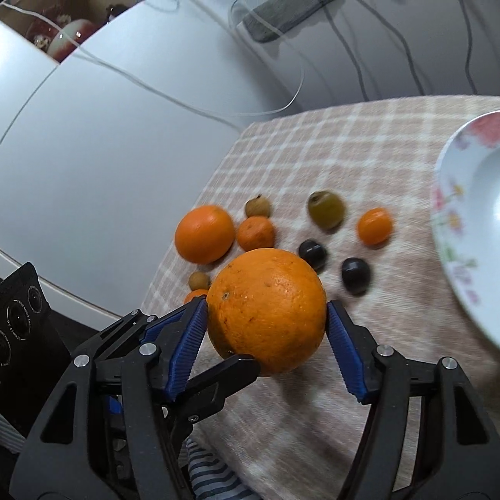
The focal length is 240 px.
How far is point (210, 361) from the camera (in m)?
0.202
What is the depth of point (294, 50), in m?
0.372
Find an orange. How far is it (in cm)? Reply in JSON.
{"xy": [267, 299], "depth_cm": 10.3}
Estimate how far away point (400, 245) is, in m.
0.148
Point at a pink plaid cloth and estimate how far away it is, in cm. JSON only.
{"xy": [288, 433], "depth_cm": 12.4}
